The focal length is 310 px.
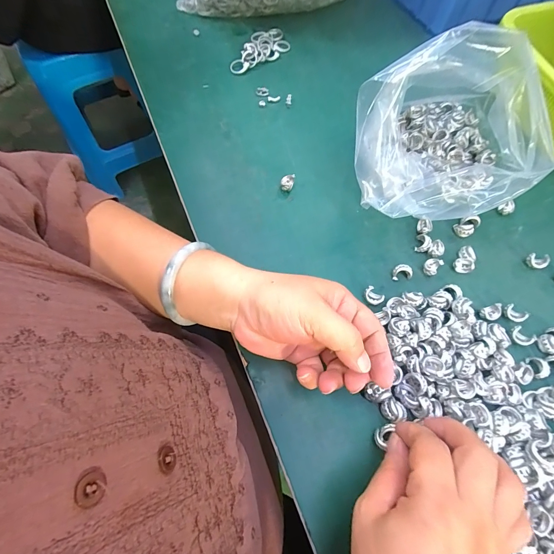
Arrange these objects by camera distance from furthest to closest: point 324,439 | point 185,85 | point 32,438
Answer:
1. point 185,85
2. point 324,439
3. point 32,438

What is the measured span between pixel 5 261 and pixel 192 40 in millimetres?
438

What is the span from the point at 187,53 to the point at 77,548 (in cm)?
52.4

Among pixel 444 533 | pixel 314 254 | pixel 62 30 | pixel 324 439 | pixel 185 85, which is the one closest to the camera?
pixel 444 533

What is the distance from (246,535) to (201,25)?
0.61 meters

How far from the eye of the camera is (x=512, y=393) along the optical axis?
250mm

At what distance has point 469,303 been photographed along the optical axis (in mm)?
275

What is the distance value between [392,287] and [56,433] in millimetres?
272

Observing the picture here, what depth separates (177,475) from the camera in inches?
6.44

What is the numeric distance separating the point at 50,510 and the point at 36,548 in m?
0.01

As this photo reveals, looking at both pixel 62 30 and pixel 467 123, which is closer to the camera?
pixel 467 123

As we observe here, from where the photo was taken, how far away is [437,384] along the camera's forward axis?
9.90 inches

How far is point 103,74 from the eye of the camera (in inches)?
33.35

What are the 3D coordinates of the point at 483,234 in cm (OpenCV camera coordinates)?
(21.7, -4.5, 32.6)

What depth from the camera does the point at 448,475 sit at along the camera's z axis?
175 mm

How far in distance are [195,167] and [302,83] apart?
195 mm

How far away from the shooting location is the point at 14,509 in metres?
0.12

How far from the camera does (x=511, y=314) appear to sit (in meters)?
0.28

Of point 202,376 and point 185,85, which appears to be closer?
point 202,376

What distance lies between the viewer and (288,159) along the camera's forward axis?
36.4cm

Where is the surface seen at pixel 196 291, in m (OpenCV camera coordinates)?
(-0.058, 0.011, 0.226)

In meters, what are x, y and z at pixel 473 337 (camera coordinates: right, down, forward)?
(0.171, 0.053, 0.271)

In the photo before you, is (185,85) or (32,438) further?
(185,85)
